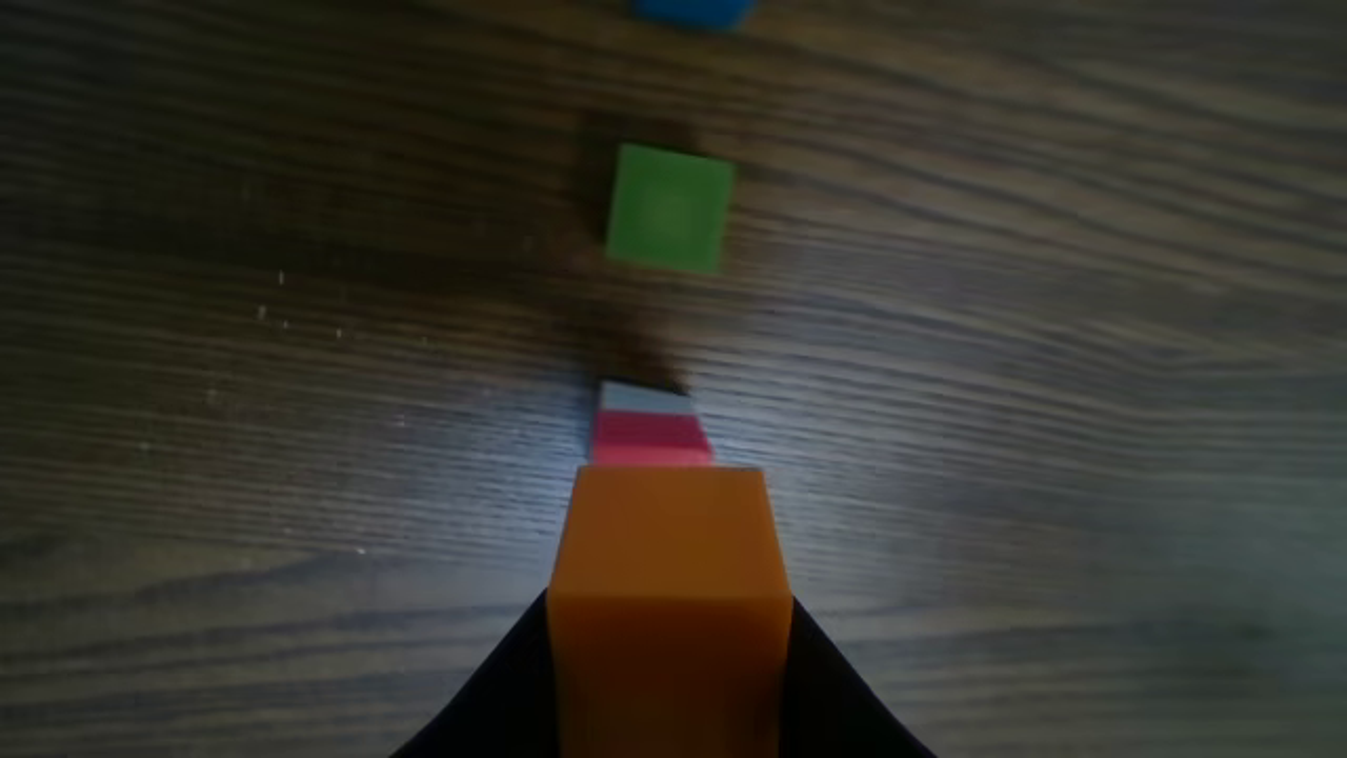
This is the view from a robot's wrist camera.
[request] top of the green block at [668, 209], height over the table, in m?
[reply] The top of the green block at [668, 209] is 0.027 m above the table.
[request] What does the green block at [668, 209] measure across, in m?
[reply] The breadth of the green block at [668, 209] is about 0.026 m.
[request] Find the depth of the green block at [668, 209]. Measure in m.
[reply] The distance between the lens and the green block at [668, 209] is 0.156 m.
